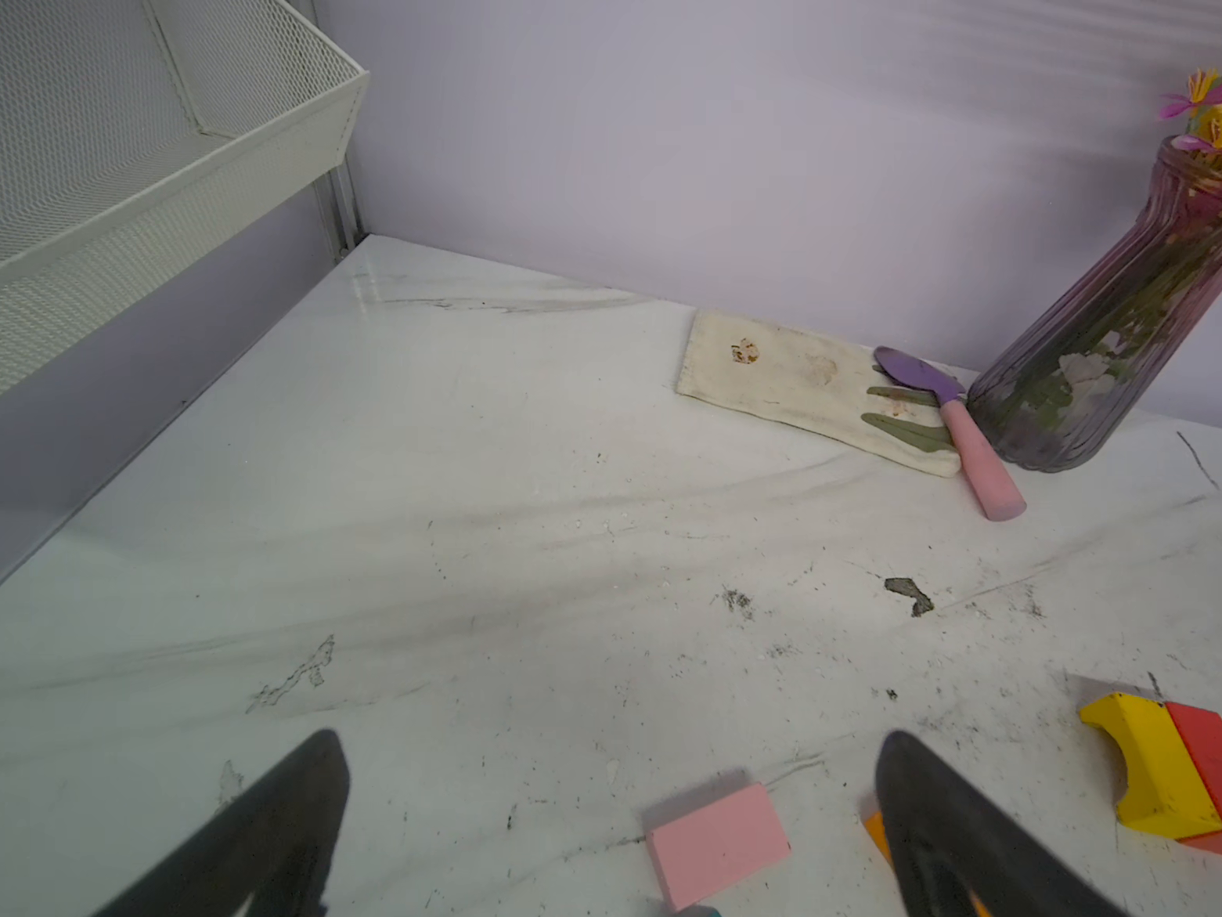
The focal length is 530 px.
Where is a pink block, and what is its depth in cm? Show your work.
Location: (727, 839)
Edge pixels: (657, 874), (778, 819)
Span in pixels = sqrt((778 - 657)^2 + (874 - 819)^2) = 133 px
Real span ≈ 6.1 cm
Depth = focal length * real span / span in pixels = 530 * 6.1 / 133 = 24.3 cm
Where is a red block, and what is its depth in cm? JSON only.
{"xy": [1212, 758], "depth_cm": 27.7}
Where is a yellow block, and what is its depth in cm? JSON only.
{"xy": [1166, 804], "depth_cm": 26.1}
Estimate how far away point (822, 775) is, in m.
0.278
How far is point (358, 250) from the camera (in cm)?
53.9
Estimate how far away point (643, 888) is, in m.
0.239
